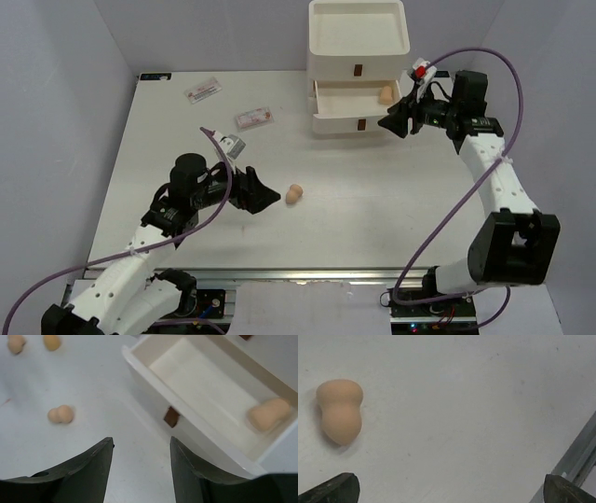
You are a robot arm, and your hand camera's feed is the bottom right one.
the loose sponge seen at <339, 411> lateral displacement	97 millimetres left.
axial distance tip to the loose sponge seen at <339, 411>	123 millimetres.
